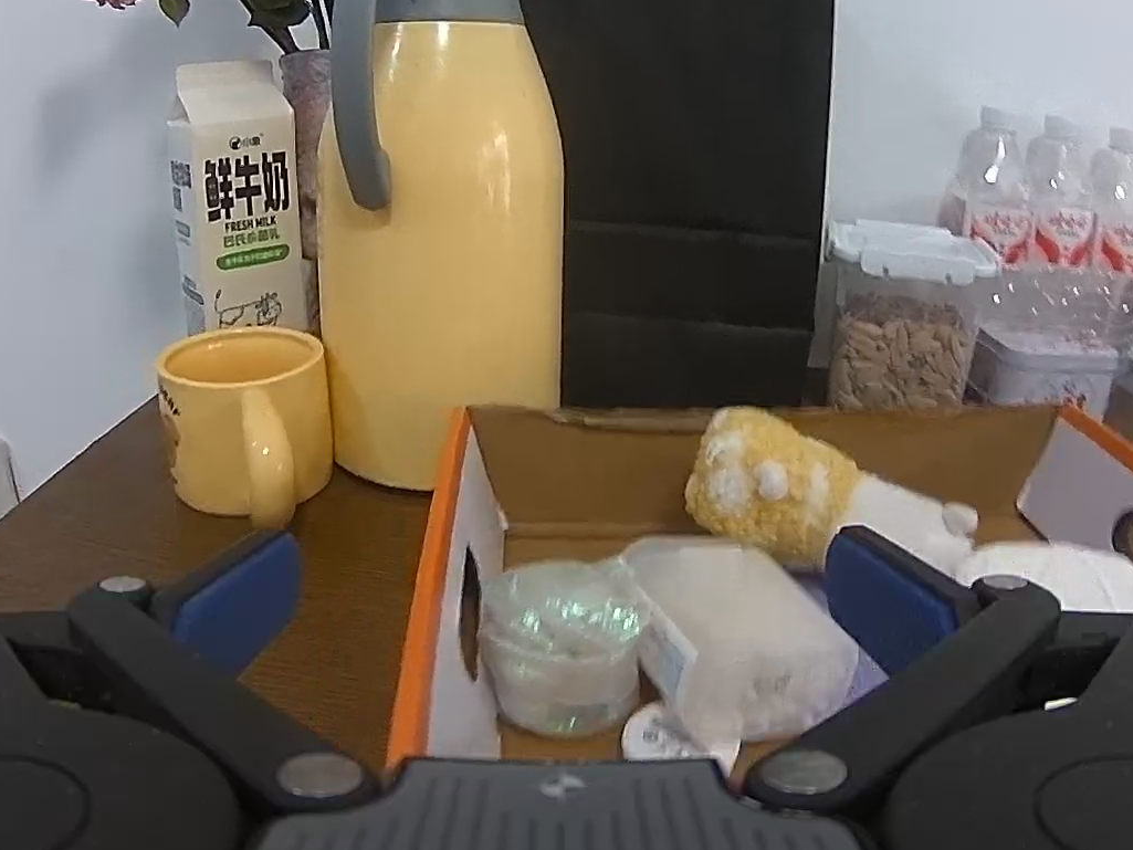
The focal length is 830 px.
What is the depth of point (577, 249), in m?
0.550
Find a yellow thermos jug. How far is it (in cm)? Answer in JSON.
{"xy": [439, 234], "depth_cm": 40.5}
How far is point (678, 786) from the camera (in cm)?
5.9
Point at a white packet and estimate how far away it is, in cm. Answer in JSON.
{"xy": [737, 632], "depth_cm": 26.3}
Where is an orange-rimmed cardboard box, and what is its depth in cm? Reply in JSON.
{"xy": [438, 546], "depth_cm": 26.4}
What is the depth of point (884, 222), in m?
0.598
